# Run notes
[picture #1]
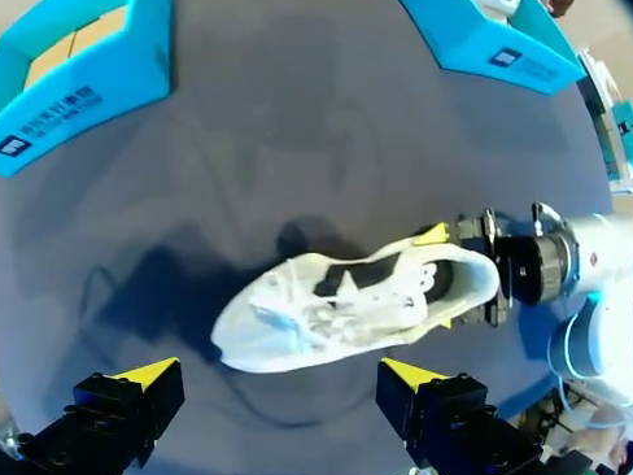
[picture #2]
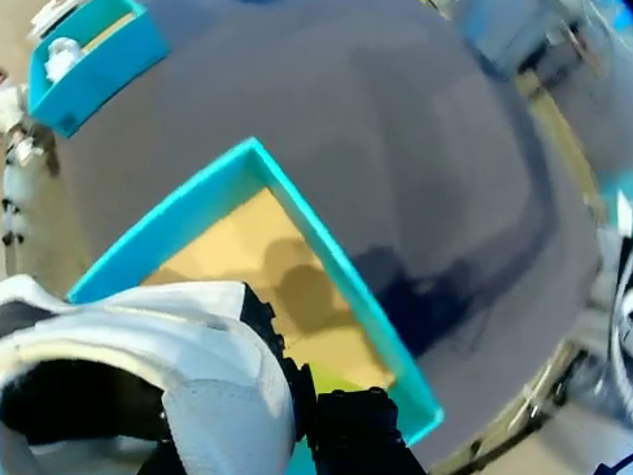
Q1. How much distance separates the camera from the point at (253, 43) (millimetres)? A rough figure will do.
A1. 444 mm

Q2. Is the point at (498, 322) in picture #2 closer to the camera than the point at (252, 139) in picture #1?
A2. no

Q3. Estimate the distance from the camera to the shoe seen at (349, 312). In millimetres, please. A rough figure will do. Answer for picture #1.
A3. 228 mm

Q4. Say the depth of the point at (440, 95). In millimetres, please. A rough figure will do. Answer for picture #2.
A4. 444 mm

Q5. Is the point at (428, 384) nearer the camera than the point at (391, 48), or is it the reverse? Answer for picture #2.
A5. the point at (428, 384)

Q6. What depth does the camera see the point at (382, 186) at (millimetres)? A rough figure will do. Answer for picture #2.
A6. 410 mm

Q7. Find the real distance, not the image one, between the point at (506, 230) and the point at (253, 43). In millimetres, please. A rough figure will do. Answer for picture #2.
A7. 595 mm

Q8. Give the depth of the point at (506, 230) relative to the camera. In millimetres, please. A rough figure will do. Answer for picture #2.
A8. 414 mm

